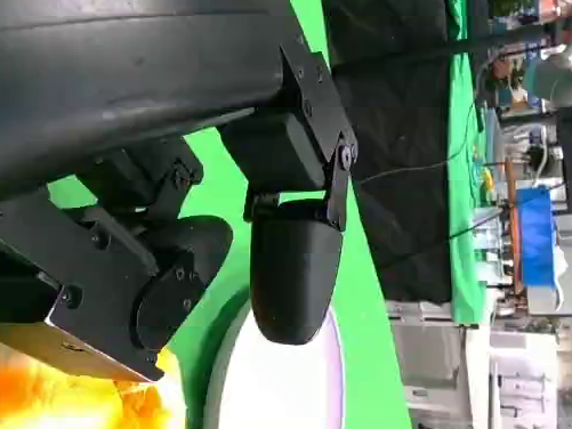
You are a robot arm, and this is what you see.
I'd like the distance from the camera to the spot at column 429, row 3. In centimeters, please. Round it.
It's 80 centimeters away.
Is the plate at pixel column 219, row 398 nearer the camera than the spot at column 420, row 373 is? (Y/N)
Y
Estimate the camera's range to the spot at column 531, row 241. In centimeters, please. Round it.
It's about 106 centimeters away.
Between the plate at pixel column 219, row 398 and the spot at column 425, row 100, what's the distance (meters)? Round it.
Roughly 0.78 meters.
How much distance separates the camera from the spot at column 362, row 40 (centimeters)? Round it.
The camera is 87 centimeters from the spot at column 362, row 40.
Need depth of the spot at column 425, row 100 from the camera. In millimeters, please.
Estimated at 884 millimeters.
